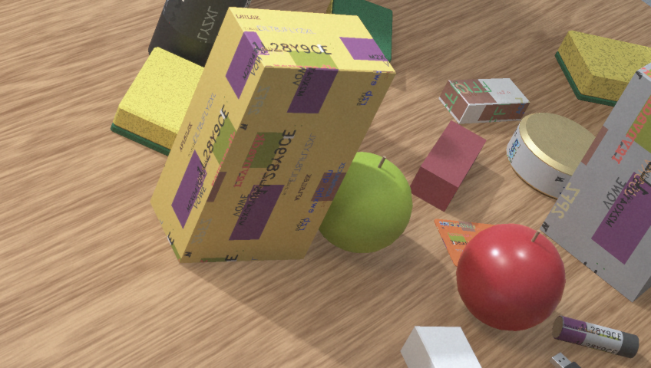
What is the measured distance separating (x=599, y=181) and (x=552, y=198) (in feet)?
0.311

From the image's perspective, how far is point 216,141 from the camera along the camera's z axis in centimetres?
101.7

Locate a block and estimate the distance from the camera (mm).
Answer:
[447,165], 1233 mm

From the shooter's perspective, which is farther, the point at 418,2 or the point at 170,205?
the point at 418,2

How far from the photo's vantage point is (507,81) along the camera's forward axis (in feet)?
4.541

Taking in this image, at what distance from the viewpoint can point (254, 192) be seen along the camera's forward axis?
1.043 metres

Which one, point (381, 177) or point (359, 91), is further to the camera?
point (381, 177)

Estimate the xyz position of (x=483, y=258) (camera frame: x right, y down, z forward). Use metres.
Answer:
(0.114, 0.054, 1.103)

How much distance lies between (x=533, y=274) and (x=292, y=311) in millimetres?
175

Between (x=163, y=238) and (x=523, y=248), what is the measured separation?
258mm

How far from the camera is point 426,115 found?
4.371ft

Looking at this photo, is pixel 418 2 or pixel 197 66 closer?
pixel 197 66

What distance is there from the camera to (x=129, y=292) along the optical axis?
1.022m

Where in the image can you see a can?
(547, 151)

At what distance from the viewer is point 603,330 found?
115.8 cm

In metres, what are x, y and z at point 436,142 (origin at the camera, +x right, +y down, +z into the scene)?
(0.091, -0.034, 1.253)

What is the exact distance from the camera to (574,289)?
121.6 cm

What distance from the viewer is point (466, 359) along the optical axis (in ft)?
3.462

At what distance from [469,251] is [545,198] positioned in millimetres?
205
